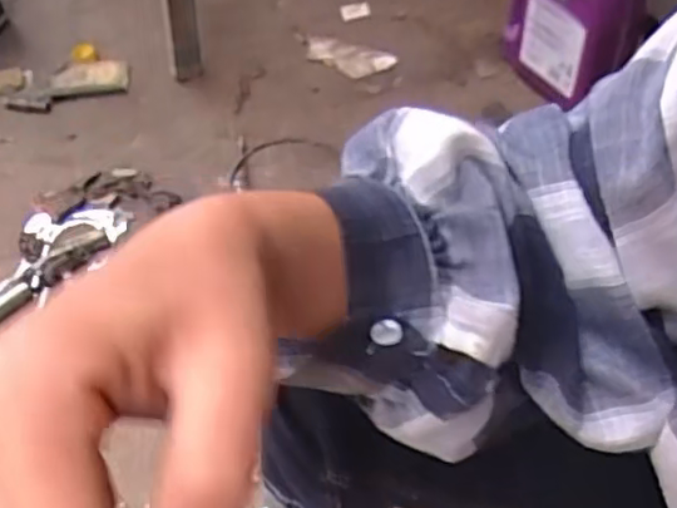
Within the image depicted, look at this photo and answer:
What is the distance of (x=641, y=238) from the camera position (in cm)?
30.1

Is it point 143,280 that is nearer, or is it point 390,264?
point 143,280

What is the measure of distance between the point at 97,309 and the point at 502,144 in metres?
0.220

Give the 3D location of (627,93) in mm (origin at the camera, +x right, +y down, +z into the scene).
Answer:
(114, -63, 304)

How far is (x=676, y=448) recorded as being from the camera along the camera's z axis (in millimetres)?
330

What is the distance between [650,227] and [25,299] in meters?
0.855

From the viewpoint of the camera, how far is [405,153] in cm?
31.5

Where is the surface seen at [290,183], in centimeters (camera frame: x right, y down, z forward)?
(-6.9, -9.8, 109.3)

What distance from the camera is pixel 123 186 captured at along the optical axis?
1079 millimetres

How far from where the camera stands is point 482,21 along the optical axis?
1.323 metres

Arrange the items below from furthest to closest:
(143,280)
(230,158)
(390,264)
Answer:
(230,158)
(390,264)
(143,280)

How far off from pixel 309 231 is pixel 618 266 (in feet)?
0.468

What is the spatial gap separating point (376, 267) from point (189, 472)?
5.14 inches

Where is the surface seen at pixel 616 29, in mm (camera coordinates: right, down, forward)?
(433, -347, 1201)

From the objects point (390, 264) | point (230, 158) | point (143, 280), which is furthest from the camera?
point (230, 158)

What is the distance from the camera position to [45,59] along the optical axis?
1231 millimetres

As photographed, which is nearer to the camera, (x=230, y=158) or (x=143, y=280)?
(x=143, y=280)

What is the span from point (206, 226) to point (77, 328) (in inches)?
2.24

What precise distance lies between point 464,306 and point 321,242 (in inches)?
2.54

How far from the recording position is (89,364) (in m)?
0.169

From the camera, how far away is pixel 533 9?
1149 millimetres

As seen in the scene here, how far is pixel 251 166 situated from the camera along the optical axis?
1.098 meters

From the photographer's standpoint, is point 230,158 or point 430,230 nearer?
point 430,230
